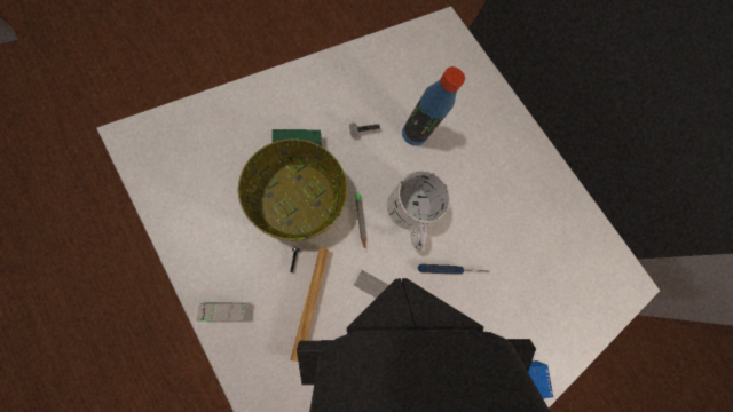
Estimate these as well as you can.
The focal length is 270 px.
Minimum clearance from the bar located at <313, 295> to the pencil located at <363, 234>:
5.3 centimetres
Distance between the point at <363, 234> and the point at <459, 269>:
16.8 centimetres
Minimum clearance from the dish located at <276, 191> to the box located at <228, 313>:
9.5 centimetres
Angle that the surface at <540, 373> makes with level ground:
0°
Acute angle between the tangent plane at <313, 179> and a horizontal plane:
0°
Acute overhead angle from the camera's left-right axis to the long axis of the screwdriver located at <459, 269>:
2°
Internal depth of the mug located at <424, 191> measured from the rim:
6.4 centimetres
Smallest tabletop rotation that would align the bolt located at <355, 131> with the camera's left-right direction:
15°
